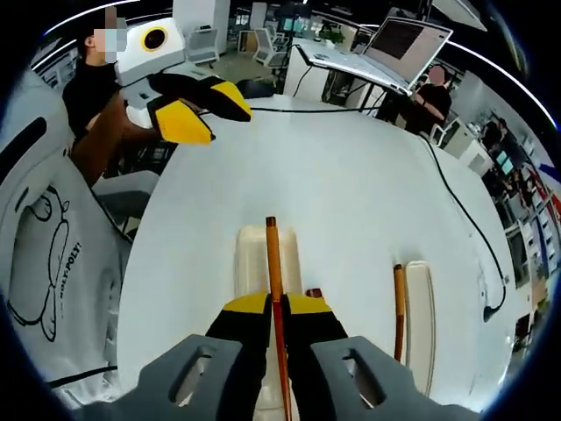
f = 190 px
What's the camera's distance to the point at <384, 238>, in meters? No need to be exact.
Looks like 0.20 meters.
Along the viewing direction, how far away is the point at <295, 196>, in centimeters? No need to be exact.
It's 21 centimeters away.
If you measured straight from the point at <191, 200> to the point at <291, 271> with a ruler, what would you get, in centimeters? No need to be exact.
13 centimeters or so.
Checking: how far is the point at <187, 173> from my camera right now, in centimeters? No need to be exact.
I'd say 21 centimeters.
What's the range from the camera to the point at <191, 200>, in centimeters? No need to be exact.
It's about 19 centimeters away.
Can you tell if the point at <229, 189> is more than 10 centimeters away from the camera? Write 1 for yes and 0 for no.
1
